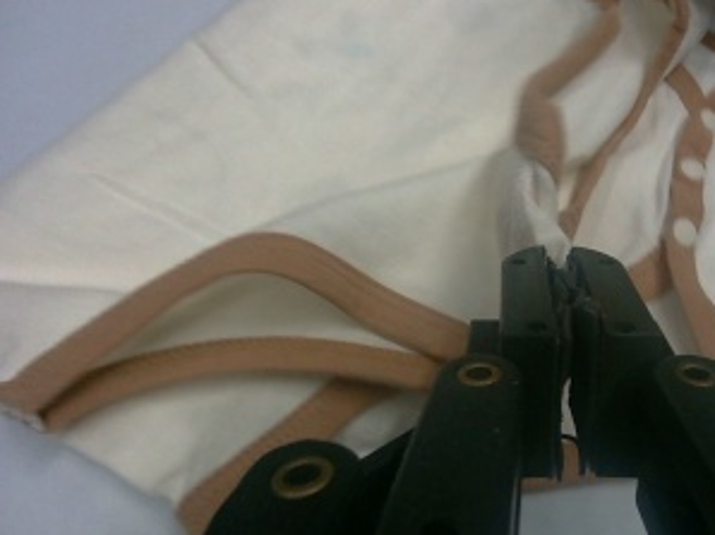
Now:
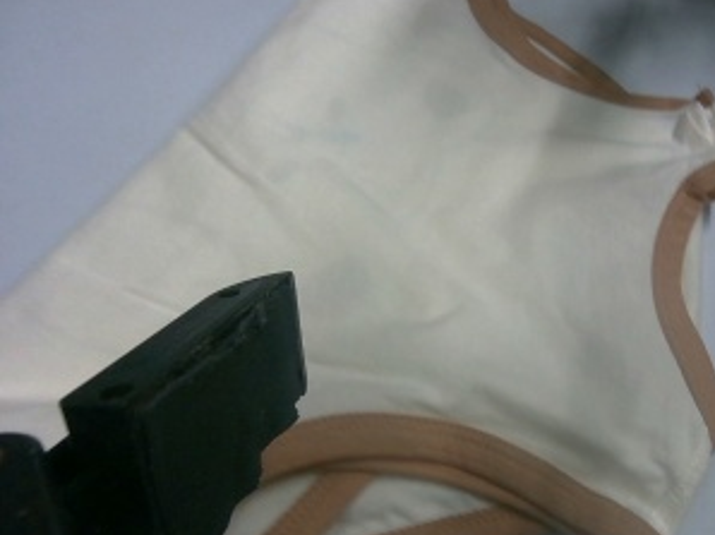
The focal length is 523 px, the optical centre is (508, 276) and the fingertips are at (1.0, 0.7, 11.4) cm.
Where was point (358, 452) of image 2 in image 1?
[374, 369]
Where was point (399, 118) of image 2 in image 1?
[415, 31]
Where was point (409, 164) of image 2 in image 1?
[422, 77]
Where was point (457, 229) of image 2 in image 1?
[468, 143]
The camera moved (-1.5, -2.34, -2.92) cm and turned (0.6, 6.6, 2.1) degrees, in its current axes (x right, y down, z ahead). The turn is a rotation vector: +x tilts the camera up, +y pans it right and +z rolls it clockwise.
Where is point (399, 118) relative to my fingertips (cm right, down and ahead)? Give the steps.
Match in image 1: (415, 31)
Lens distortion: small
Corrected for the turn = (415, 31) rotated by (-0.6, -6.6, -2.1) degrees = (343, 35)
Shift in y = 35 - 118 = -83 px
Pixels from centre = 35 - 276 = -241 px
Depth = (focal length * move down - pixels from centre * move ahead) / shift = (523 * (-2.34) - (-241) * (-2.92)) / (-83) = (-1223.82 - 703.72) / (-83) = -1927.54 / (-83) = 23.2 cm
Right of the camera = (x - centre x) * depth / focal length = (399 - 508) * 23.2 / 523 = -4.8 cm
Down from the camera = (y - centre y) * depth / focal length = (118 - 276) * 23.2 / 523 = -7.0 cm
From the fingertips = (right, down, depth) - fingertips = (-4.8, -7.0, 23.2) - (1.0, 0.7, 11.4) = (-5.8, -7.7, 11.8) cm
Is that point where the fingertips would close? no
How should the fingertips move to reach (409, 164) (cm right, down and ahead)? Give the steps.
Match in image 1: (422, 77)
Lens distortion: small
Corrected for the turn = (422, 77) rotated by (-0.6, -6.6, -2.1) degrees = (352, 82)
Shift in y = 82 - 164 = -82 px
Pixels from centre = 82 - 276 = -194 px
Depth = (focal length * move down - pixels from centre * move ahead) / shift = (523 * (-2.34) - (-194) * (-2.92)) / (-82) = (-1223.82 - 566.48) / (-82) = -1790.3 / (-82) = 21.8 cm
Right of the camera = (x - centre x) * depth / focal length = (409 - 508) * 21.8 / 523 = -4.1 cm
Down from the camera = (y - centre y) * depth / focal length = (164 - 276) * 21.8 / 523 = -4.7 cm
From the fingertips = (right, down, depth) - fingertips = (-4.1, -4.7, 21.8) - (1.0, 0.7, 11.4) = (-5.1, -5.4, 10.4) cm
Is that point where the fingertips would close? no
